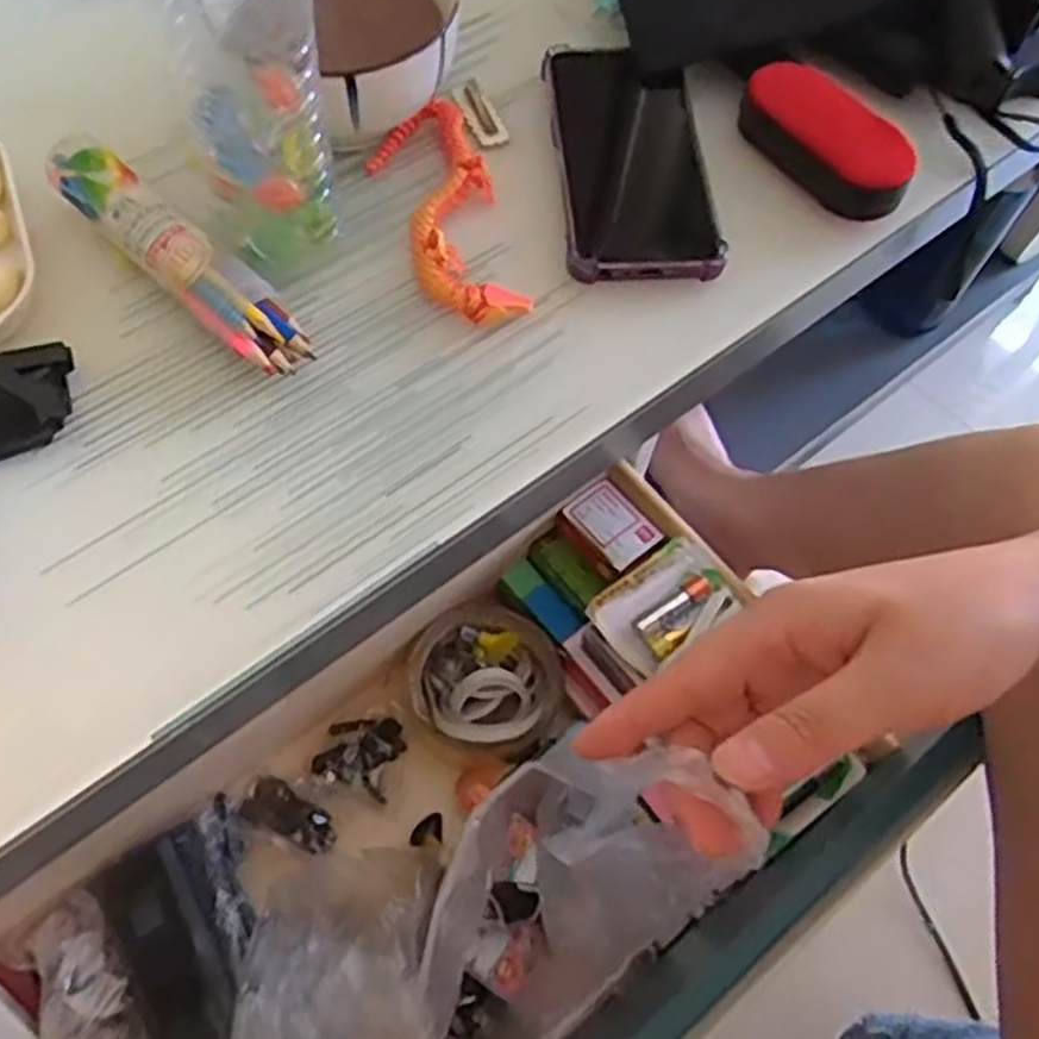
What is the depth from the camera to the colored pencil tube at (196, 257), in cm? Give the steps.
Edge pixels: (55, 146), (304, 361)
Actual size across the view ~ 15.4 cm
Size in the image = sqrt((304 - 55)**2 + (361 - 146)**2) = 329 px
Focal length ~ 910 px
Depth = focal length * actual size / size in the image = 910 * 15.4 / 329 = 42.6 cm
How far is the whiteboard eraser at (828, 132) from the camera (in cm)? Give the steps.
Edge pixels: (748, 79), (902, 199)
Actual size across the view ~ 10.1 cm
Size in the image = sqrt((902 - 748)**2 + (199 - 79)**2) = 195 px
Depth = focal length * actual size / size in the image = 910 * 10.1 / 195 = 47.1 cm
